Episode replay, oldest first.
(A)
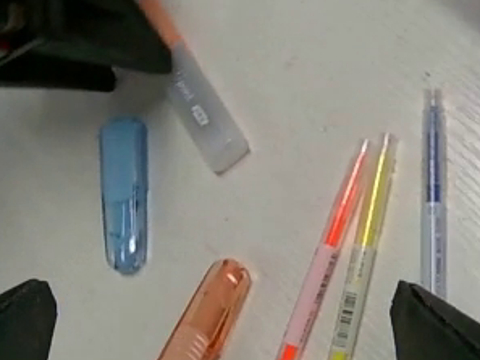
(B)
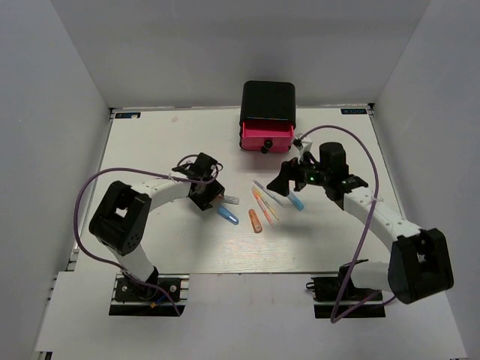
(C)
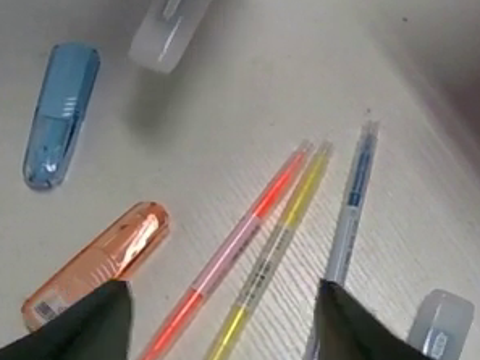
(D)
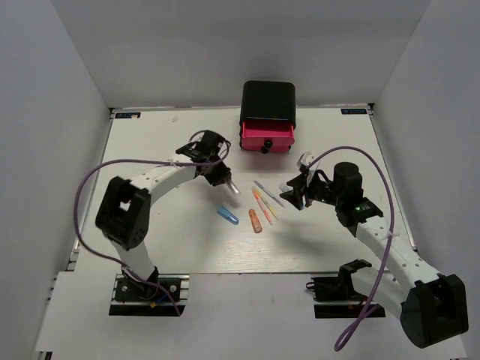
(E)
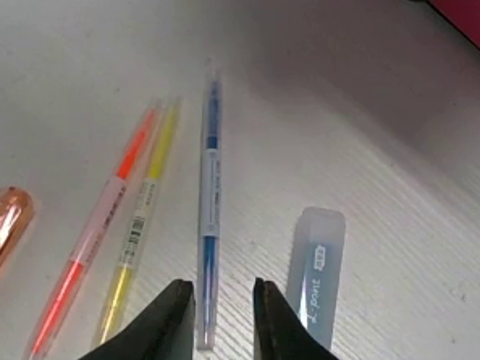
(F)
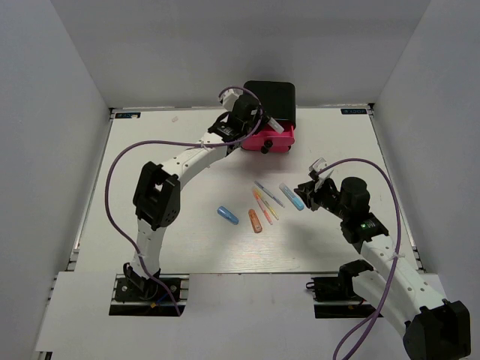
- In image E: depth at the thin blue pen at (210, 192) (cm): 32
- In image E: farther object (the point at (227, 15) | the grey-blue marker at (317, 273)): point at (227, 15)
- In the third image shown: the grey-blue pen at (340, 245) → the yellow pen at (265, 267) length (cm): 4
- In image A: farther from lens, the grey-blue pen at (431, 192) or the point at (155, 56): point at (155, 56)
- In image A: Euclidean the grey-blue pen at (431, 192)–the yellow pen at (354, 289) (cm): 5
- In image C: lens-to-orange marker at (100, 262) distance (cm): 31
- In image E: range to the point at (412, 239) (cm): 32
